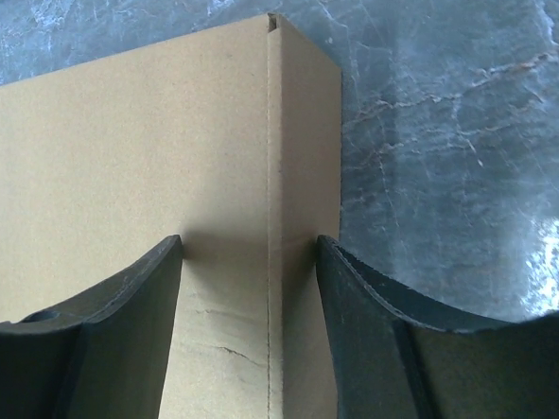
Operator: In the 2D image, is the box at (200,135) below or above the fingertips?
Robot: The box at (200,135) appears above the fingertips in the 2D image.
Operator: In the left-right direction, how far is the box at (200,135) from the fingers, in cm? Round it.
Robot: That's 2 centimeters to the left.
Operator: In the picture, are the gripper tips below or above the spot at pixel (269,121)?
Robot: The gripper tips appear below the spot at pixel (269,121) in the picture.
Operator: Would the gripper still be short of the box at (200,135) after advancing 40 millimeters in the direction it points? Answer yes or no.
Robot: no
